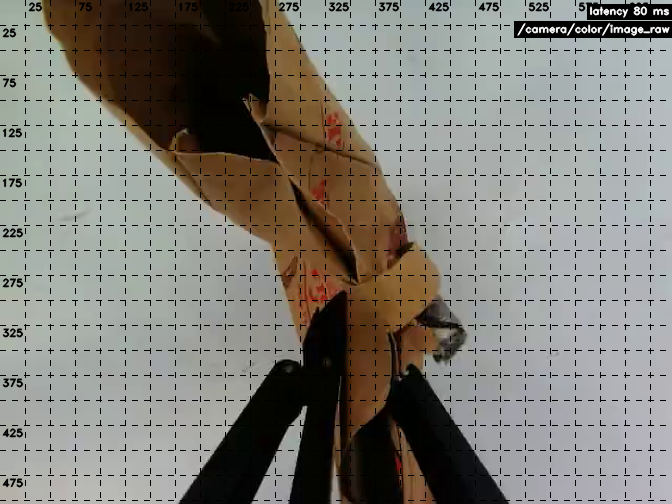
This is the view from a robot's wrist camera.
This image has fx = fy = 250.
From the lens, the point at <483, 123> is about 37.1 centimetres away.
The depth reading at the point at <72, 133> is 38.0 centimetres.
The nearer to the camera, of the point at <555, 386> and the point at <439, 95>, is the point at <439, 95>.
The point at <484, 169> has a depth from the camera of 38.0 centimetres.
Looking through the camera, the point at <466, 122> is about 37.1 centimetres away.
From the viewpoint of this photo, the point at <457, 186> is 38.3 centimetres away.
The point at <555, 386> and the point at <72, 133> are 90.0 centimetres apart.
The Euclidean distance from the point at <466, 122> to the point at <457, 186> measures 9.4 centimetres.
